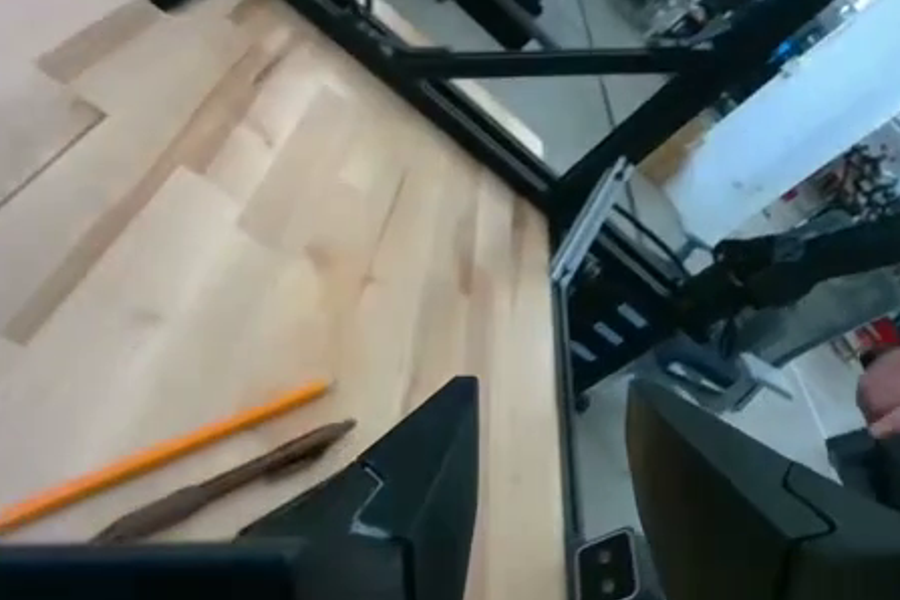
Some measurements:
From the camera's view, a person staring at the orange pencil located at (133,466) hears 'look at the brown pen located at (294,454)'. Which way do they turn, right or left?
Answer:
right
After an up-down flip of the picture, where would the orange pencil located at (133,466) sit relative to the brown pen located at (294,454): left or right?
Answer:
left
